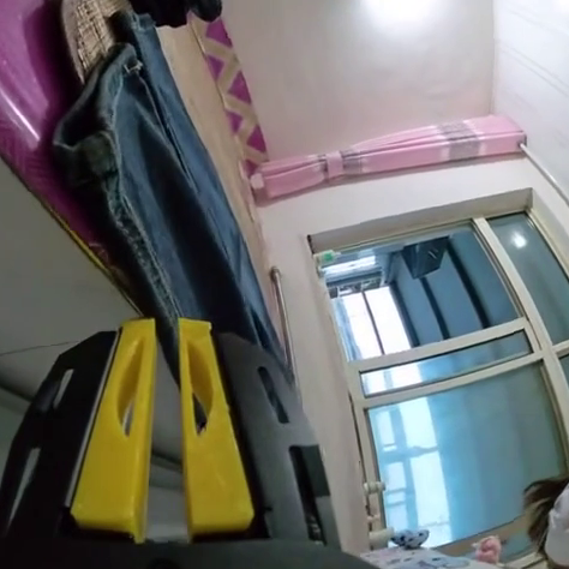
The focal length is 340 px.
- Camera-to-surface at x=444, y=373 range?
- 1.88 meters
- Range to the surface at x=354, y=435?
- 1.51 meters
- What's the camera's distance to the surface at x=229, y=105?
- 2.16 meters
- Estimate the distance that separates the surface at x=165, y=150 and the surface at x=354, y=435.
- 1.54 meters
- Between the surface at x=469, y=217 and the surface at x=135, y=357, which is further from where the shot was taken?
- The surface at x=469, y=217
